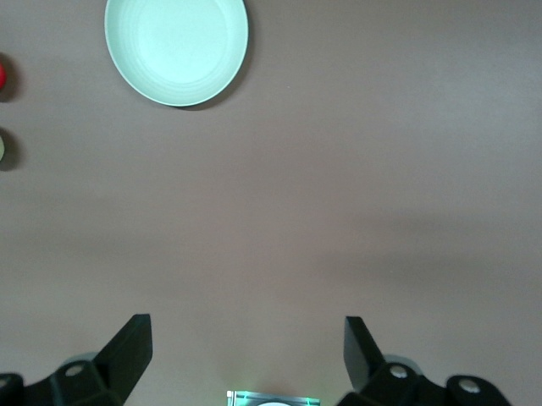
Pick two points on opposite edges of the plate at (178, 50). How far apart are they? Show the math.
Actual size ≈ 21.7 cm
Edge pixels: (109, 53), (245, 53)
Size in the image = 245 - 109 = 136 px
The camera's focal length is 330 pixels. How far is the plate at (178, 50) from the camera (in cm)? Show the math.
Distance = focal length · actual size / size in the image = 330 · 21.7 / 136 = 52.7 cm
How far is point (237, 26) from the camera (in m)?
0.516
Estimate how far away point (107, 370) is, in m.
0.112
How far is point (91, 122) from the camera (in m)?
0.571
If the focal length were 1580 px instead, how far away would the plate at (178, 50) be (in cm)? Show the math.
Distance = focal length · actual size / size in the image = 1580 · 21.7 / 136 = 252.1 cm
